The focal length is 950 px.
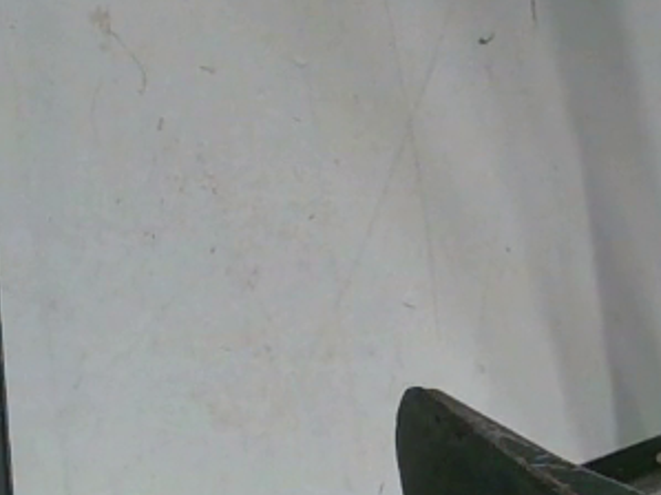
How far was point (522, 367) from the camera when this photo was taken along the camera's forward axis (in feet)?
1.863

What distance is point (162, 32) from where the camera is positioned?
1.417 feet

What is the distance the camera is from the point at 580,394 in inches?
23.51

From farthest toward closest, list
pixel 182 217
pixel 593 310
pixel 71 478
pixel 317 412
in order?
pixel 593 310 → pixel 317 412 → pixel 182 217 → pixel 71 478

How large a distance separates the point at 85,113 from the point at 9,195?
0.051 metres

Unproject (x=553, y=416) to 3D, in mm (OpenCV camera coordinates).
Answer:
(124, 98, 581)

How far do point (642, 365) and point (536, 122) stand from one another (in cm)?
17.0

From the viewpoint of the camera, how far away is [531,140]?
585mm

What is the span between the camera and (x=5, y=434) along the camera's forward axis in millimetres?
223

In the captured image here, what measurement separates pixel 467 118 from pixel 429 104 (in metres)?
0.028

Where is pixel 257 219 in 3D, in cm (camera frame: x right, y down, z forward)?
(-3.6, -1.3, 45.8)

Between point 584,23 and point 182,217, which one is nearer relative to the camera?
point 182,217

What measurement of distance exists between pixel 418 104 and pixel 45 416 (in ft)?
0.866

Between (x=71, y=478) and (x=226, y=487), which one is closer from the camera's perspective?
(x=71, y=478)

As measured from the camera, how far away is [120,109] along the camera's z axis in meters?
0.416

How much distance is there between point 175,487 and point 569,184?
0.311 meters

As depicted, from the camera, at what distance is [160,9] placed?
433 mm

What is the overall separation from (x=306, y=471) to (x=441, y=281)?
0.131 meters

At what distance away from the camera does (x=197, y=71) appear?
44.3 centimetres

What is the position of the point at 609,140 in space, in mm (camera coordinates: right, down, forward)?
(163, -64, 629)

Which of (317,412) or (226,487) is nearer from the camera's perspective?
(226,487)

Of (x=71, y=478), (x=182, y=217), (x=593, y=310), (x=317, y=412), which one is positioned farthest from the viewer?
(x=593, y=310)

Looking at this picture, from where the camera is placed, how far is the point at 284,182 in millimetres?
470
